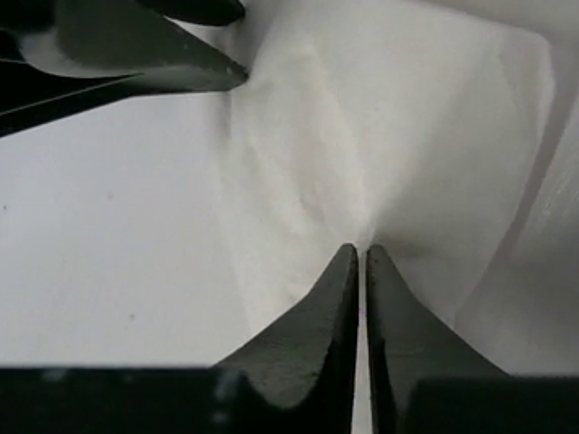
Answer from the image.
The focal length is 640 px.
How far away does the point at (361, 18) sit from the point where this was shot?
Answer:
156 mm
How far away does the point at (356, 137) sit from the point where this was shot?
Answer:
159 mm
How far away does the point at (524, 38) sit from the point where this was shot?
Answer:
128 mm
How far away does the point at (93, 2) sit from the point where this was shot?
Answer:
115 mm
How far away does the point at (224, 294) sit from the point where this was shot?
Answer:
196 mm
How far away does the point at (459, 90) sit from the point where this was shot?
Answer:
138 mm
